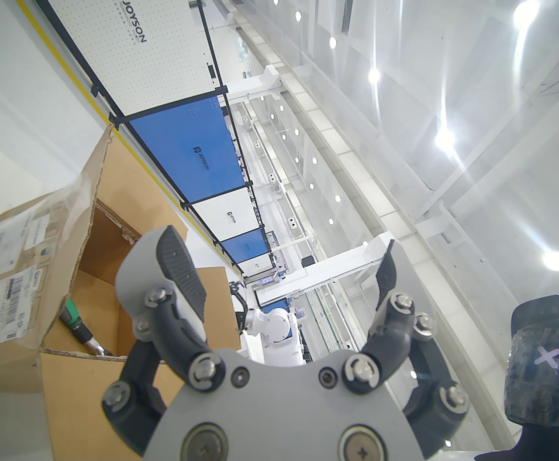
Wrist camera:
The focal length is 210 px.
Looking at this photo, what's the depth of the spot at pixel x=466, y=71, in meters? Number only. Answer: 3.173
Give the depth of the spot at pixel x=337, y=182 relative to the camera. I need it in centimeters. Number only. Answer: 694.5
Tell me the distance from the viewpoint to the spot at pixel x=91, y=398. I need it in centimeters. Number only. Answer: 19.5
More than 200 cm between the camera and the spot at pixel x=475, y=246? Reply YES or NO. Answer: YES
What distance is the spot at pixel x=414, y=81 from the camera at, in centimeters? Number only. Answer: 413.7
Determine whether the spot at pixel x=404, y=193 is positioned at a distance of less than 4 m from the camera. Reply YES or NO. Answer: NO
